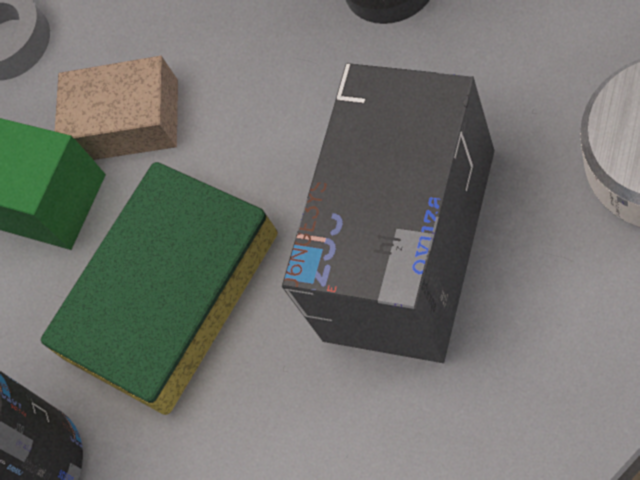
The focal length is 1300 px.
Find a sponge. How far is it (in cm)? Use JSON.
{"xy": [160, 286], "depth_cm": 66.9}
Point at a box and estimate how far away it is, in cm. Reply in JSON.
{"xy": [392, 211], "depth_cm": 59.6}
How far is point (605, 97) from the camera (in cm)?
64.1
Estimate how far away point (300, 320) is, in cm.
67.3
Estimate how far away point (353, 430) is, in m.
0.64
